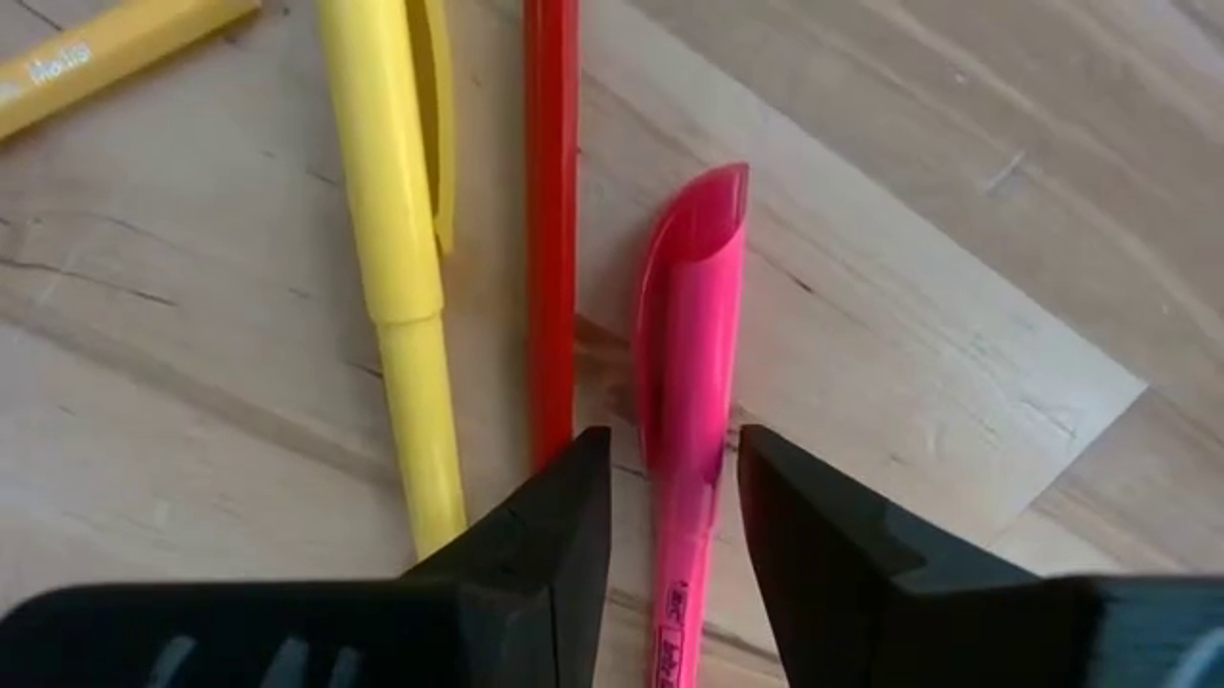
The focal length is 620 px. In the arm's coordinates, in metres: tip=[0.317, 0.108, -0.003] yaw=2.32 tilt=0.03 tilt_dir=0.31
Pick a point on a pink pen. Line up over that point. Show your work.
Pink pen: pixel (685, 325)
Going straight down, the gripper lands at: (682, 450)
Error right in the image ≈ 0.000 m
Error up in the image ≈ 0.023 m
Image right, in the arm's axes = (cos(yaw), sin(yaw)) = (cos(2.32), sin(2.32)) = (-0.681, 0.732)
Image up, in the arm's axes = (-sin(yaw), cos(yaw)) = (-0.732, -0.681)
Move = error right × image right + error up × image up = 0.000 × (-0.681, 0.732) + 0.023 × (-0.732, -0.681) = (-0.017, -0.016) m
Goal = tip + move = (0.317, 0.108) + (-0.017, -0.016) = (0.300, 0.092) m
Length of the move = √((-0.017)² + (-0.016)²) = 0.023 m
Already lined up (within 0.02 m)? 0.023 ≥ 0.02, so no
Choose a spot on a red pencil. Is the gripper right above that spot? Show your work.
Red pencil: pixel (555, 247)
Going straight down, the gripper lands at: (682, 450)
Error right in the image ≈ -0.021 m
Error up in the image ≈ 0.036 m
Image right, in the arm's axes = (cos(yaw), sin(yaw)) = (cos(2.32), sin(2.32)) = (-0.681, 0.732)
Image up, in the arm's axes = (-sin(yaw), cos(yaw)) = (-0.732, -0.681)
Move = error right × image right + error up × image up = -0.021 × (-0.681, 0.732) + 0.036 × (-0.732, -0.681) = (-0.012, -0.040) m
Goal = tip + move = (0.317, 0.108) + (-0.012, -0.040) = (0.305, 0.068) m
Length of the move = √((-0.012)² + (-0.040)²) = 0.042 m
Lined up (within 0.02 m)? 0.042 ≥ 0.02, so no
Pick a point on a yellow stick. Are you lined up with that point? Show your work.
Yellow stick: pixel (100, 50)
Going straight down, the gripper lands at: (682, 450)
Error right in the image ≈ -0.082 m
Error up in the image ≈ 0.064 m
Image right, in the arm's axes = (cos(yaw), sin(yaw)) = (cos(2.32), sin(2.32)) = (-0.681, 0.732)
Image up, in the arm's axes = (-sin(yaw), cos(yaw)) = (-0.732, -0.681)
Move = error right × image right + error up × image up = -0.082 × (-0.681, 0.732) + 0.064 × (-0.732, -0.681) = (0.009, -0.104) m
Goal = tip + move = (0.317, 0.108) + (0.009, -0.104) = (0.326, 0.004) m
Length of the move = √(0.009² + (-0.104)²) = 0.104 m
Lined up (within 0.02 m)? 0.104 ≥ 0.02, so no
